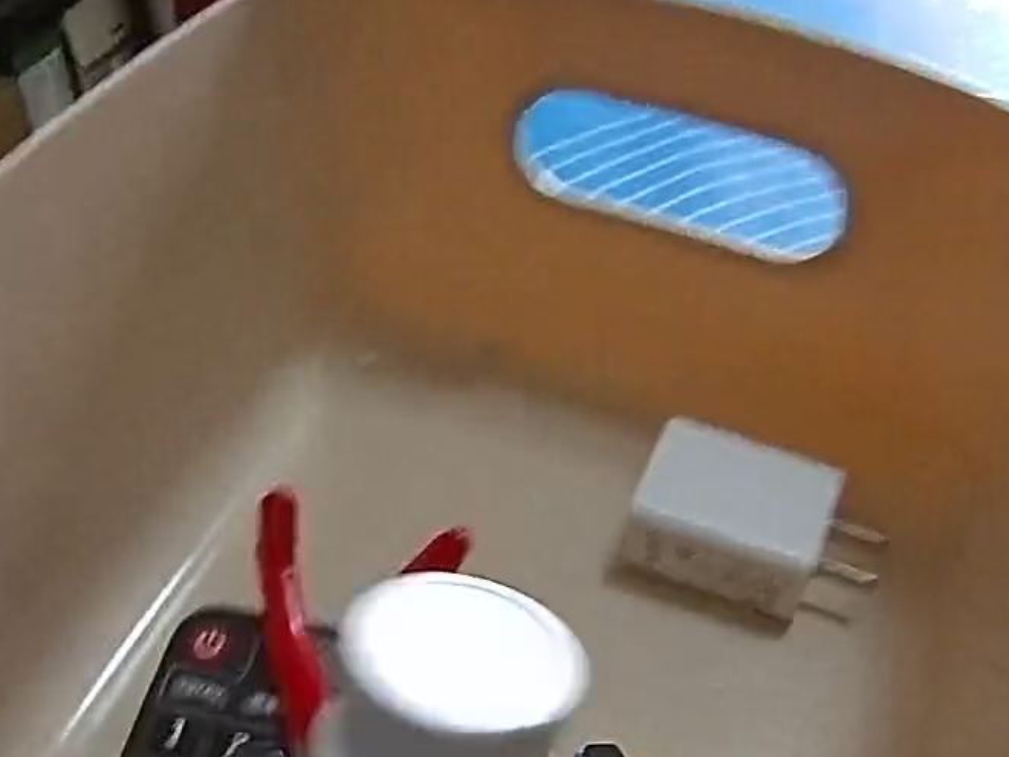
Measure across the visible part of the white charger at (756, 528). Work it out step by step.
Physical size ≈ 3.9 cm
Opposite edges: (732, 603), (783, 450)
Size in the image = √((783 - 732)² + (603 - 450)²) = 161 px
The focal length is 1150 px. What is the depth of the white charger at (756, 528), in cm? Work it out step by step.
Depth = focal length × physical size / size in the image = 1150 × 3.9 / 161 = 27.9 cm
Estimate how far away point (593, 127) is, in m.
0.401
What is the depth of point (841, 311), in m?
0.258
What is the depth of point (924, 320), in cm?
24.5
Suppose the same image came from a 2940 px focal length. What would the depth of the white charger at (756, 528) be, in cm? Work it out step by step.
Depth = focal length × physical size / size in the image = 2940 × 3.9 / 161 = 71.2 cm
